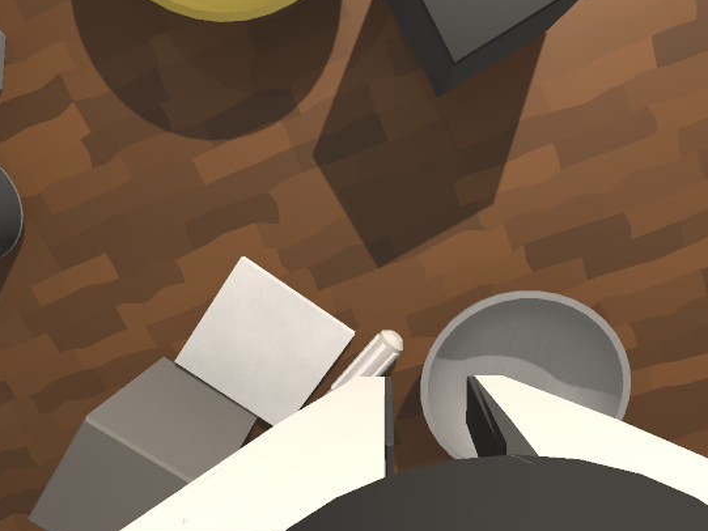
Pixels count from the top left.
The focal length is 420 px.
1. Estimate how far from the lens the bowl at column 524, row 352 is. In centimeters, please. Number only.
18.9
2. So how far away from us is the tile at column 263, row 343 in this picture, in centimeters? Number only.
20.0
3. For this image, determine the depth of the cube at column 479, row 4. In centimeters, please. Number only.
12.1
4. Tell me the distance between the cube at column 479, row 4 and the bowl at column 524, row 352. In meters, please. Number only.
0.141
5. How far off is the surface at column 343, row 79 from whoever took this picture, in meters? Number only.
0.177
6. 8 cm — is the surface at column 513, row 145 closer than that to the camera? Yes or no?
no
